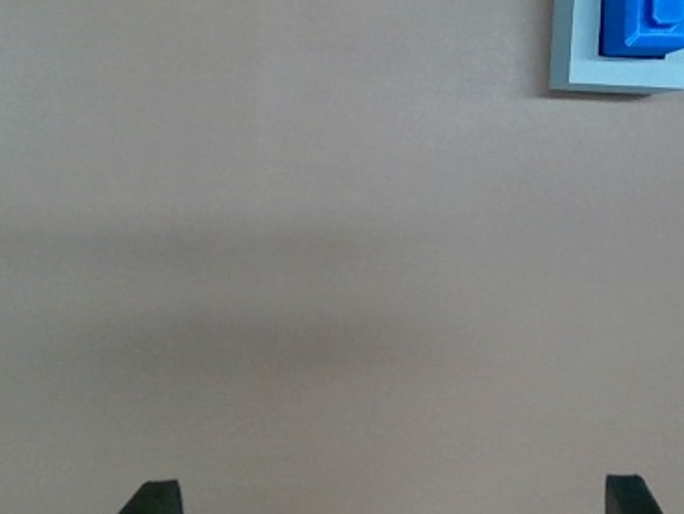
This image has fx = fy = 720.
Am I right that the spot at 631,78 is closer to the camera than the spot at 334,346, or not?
Yes

